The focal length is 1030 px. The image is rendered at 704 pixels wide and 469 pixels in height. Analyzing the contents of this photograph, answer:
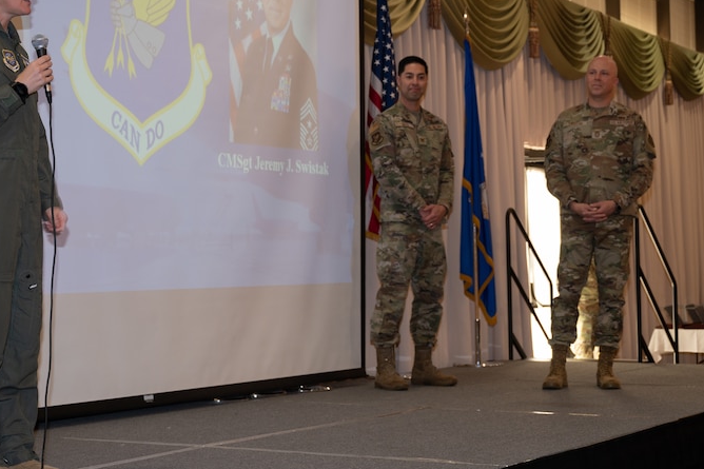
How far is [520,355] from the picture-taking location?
744 centimetres

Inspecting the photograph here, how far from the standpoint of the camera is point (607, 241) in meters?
4.90

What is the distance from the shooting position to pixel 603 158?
4950 mm

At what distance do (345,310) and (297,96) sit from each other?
1.21 meters

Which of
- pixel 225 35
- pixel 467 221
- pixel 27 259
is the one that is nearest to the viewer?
pixel 27 259

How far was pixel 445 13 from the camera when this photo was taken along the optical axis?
7255 millimetres

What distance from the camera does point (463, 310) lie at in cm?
724

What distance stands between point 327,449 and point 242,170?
1.98 metres

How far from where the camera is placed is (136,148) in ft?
14.7

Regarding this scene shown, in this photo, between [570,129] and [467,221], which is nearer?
[570,129]

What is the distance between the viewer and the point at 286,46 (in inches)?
211

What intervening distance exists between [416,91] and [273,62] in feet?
2.47

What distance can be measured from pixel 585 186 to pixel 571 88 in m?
4.48

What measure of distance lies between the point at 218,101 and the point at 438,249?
4.42ft

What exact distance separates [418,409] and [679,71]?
7664mm

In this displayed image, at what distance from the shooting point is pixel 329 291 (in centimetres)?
558

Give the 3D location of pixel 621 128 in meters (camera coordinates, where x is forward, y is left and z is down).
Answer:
(4.96, -1.30, -0.51)

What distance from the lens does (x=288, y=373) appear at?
17.3ft

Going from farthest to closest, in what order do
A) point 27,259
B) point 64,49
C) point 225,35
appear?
point 225,35
point 64,49
point 27,259

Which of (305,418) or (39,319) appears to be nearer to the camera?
(39,319)

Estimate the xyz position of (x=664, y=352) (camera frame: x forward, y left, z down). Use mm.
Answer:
(8239, -2505, 946)

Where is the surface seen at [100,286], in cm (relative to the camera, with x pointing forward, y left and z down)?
(431, 105, 22)
